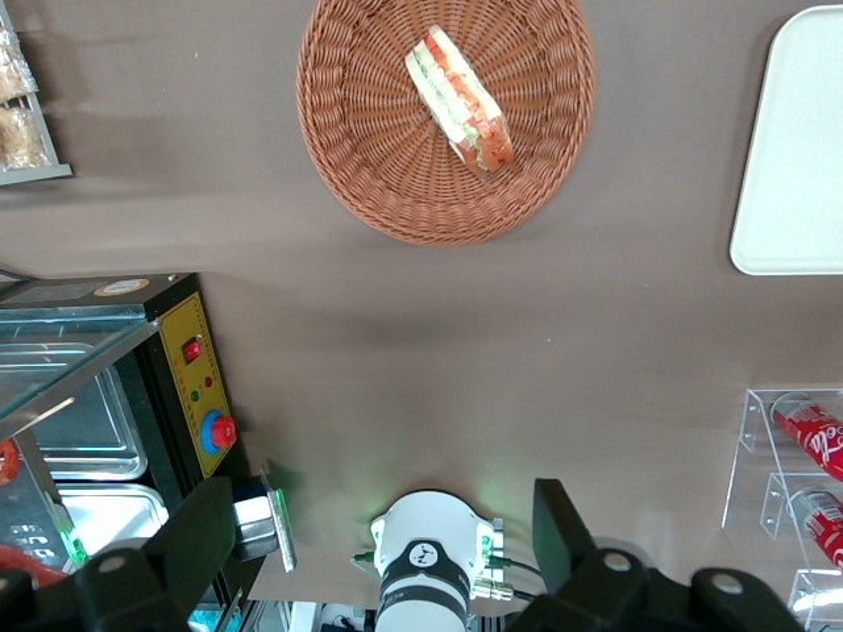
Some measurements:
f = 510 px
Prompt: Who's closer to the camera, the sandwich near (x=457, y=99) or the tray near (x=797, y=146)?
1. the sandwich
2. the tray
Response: 1

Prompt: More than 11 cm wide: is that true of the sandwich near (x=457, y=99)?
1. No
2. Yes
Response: 1

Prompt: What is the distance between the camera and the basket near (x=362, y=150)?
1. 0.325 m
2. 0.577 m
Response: 2

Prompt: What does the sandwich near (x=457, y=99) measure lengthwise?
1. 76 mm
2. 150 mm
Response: 2

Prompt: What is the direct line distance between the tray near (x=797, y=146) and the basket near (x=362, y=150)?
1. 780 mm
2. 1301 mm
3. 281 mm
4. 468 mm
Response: 4

